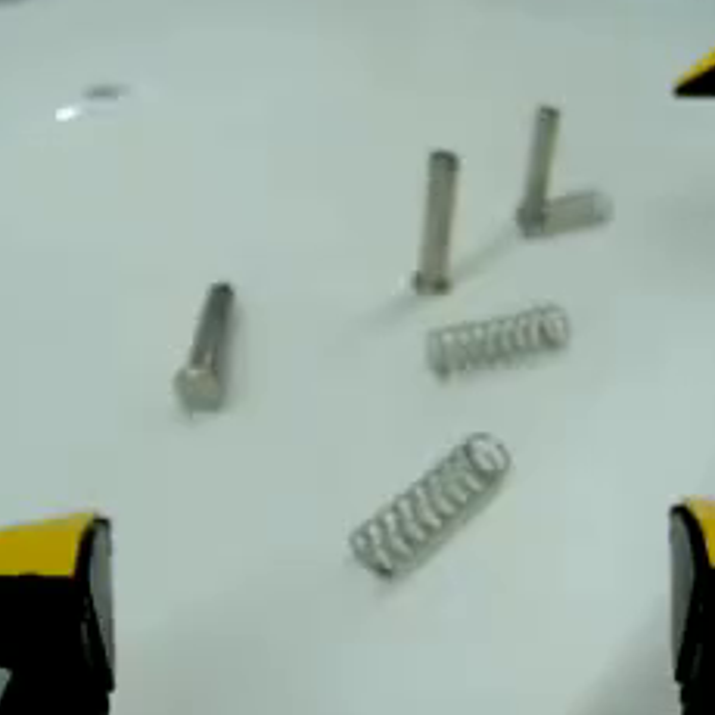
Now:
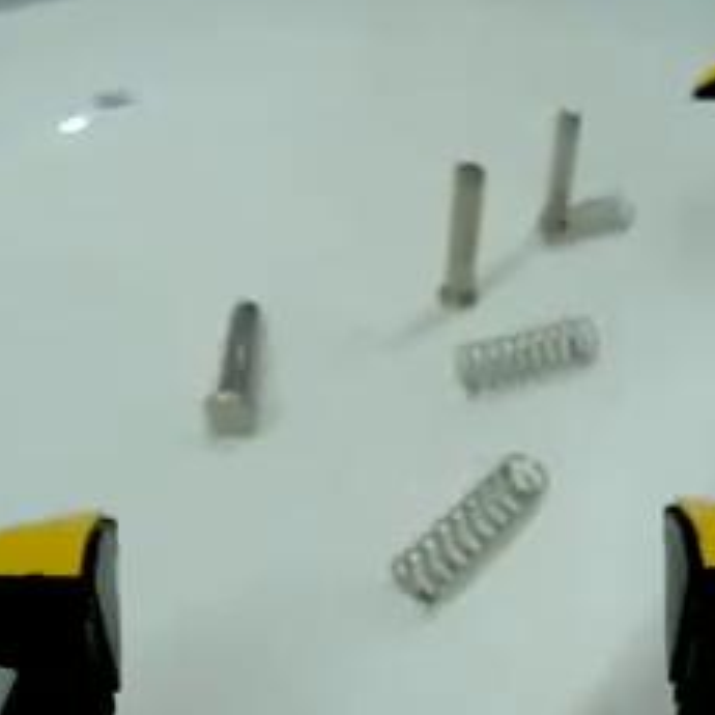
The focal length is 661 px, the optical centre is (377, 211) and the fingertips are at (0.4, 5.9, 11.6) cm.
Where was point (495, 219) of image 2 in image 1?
[470, 208]
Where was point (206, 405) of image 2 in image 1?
[177, 380]
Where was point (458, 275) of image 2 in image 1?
[432, 262]
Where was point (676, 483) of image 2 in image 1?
[658, 475]
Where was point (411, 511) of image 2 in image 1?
[375, 489]
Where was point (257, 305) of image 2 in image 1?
[233, 287]
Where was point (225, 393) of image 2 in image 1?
[196, 368]
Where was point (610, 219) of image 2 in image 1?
[588, 213]
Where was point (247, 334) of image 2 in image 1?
[221, 313]
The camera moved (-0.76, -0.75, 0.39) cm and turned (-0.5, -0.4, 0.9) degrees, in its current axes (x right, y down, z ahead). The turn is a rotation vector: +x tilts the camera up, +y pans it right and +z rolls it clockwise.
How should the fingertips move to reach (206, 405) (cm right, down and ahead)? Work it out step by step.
In image 1: (177, 380)
Lens distortion: significant, but it mostly cancels in the depth
Corrected for the turn = (177, 380) rotated by (0.5, 0.4, -0.9) degrees = (185, 377)
Parallax in y = 377 - 405 = -28 px
Pixels from centre = 377 - 211 = 166 px
Depth = (focal length * move down - pixels from centre * move ahead) / parallax = (661 * (-0.75) - 166 * 0.39) / (-28) = (-495.75 - 64.74) / (-28) = -560.49 / (-28) = 20.0 cm
Right of the camera: about -5.5 cm
Down from the camera: about 6.2 cm
Offset = (right, down, depth) - fingertips = (-5.5, 6.2, 20.0) - (0.4, 5.9, 11.6) = (-5.9, 0.3, 8.4) cm
Between the fingers? no
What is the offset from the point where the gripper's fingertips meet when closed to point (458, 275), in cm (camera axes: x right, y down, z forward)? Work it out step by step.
In image 1: (432, 262)
Lens distortion: small
Corrected for the turn = (432, 262) rotated by (0.5, 0.4, -0.9) degrees = (437, 255)
Parallax in x = 437 - 458 = -21 px
Pixels from centre = 437 - 377 = 60 px
Depth = (focal length * move right - pixels from centre * move ahead) / parallax = (661 * (-0.76) - 60 * 0.39) / (-21) = (-502.36 - 23.4) / (-21) = -525.76 / (-21) = 25.0 cm
Right of the camera = (x - centre x) * depth / focal length = (458 - 377) * 25.0 / 661 = 3.1 cm
Down from the camera = (y - centre y) * depth / focal length = (275 - 211) * 25.0 / 661 = 2.4 cm
Offset = (right, down, depth) - fingertips = (3.1, 2.4, 25.0) - (0.4, 5.9, 11.6) = (2.7, -3.5, 13.4) cm
Between the fingers? no
